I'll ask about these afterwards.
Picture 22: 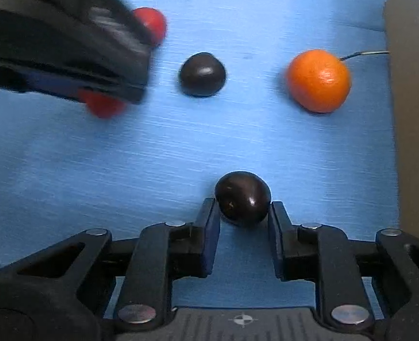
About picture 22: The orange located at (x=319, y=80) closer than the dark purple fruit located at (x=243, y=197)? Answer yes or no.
No

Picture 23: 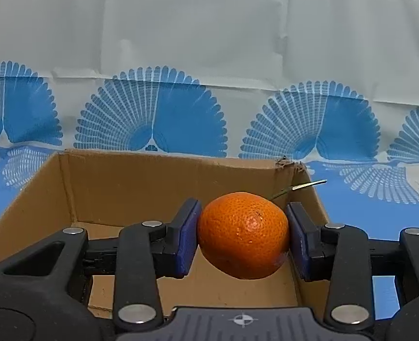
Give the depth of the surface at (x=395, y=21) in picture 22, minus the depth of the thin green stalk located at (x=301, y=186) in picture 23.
-159 millimetres

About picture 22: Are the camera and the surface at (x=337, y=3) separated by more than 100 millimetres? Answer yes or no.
Yes

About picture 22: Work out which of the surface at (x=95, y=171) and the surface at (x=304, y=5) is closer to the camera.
The surface at (x=95, y=171)

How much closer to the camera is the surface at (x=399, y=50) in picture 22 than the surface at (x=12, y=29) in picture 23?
364 millimetres

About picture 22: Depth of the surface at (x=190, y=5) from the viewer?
264 millimetres

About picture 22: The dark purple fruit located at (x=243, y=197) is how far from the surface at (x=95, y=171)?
97 millimetres

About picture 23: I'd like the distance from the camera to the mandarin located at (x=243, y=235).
110 millimetres

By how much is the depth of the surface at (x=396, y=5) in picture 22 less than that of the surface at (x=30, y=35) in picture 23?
359 millimetres

